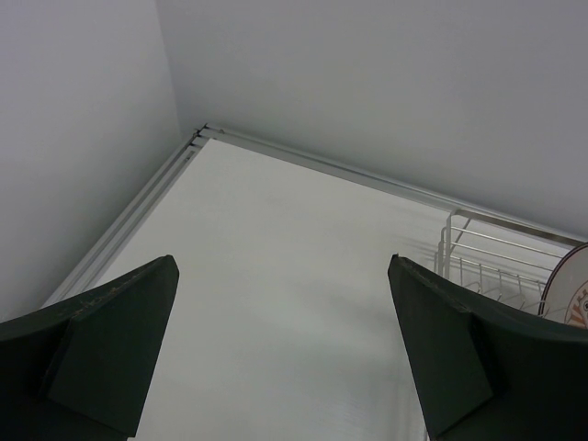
What depth does the camera see point (251, 359) at? Use cm. Just the number.

45

What depth does the camera see point (501, 408) at? Use cm. Just the number.

7

What depth does the camera see point (3, 143) at? Use cm. Just the number.

45

What depth does the camera see point (421, 261) at? Use cm. Just the number.

58

What depth does the camera see point (517, 84) at? Use cm. Just the number.

53

What depth does the camera see point (528, 60) at? Use cm. Just the number.

50

Tell me the distance from the viewpoint to point (535, 17). Use cm. Just the number.

46

